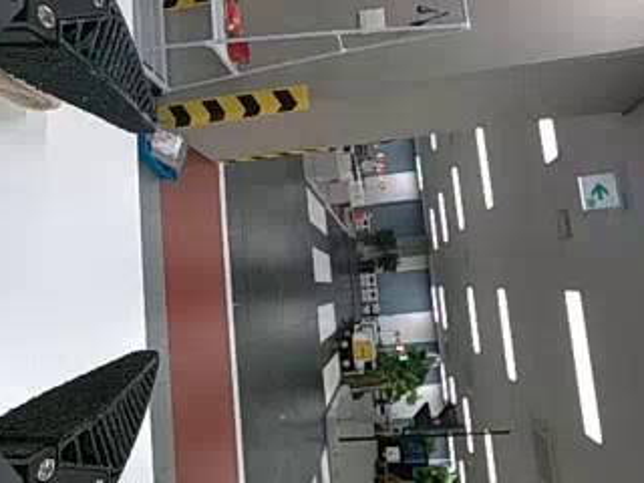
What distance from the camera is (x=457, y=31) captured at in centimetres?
205.8

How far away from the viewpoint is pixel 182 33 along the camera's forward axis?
2326 millimetres

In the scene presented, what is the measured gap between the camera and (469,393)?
9.383 metres

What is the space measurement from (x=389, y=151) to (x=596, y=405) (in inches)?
372.31

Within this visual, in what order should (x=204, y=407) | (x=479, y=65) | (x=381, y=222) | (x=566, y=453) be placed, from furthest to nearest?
1. (x=381, y=222)
2. (x=566, y=453)
3. (x=204, y=407)
4. (x=479, y=65)

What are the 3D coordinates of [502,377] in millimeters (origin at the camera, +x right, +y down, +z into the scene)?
(2763, 2087, 6636)

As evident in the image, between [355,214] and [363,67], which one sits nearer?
[363,67]

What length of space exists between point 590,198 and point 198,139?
2.511 meters

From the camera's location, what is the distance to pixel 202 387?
2.610 meters

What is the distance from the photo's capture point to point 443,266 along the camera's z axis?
1053.5cm

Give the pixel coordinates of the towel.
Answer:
[15, 85]

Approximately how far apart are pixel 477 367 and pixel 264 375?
231.35 inches

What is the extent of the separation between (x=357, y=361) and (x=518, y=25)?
733.9 centimetres

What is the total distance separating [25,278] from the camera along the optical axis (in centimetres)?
37.3

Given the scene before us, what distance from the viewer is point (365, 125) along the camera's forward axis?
258.6 cm

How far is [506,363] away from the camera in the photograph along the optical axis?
627.7 cm

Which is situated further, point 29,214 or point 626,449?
point 626,449

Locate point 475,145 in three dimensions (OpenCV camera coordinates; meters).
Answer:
(2.524, -1.569, 7.101)
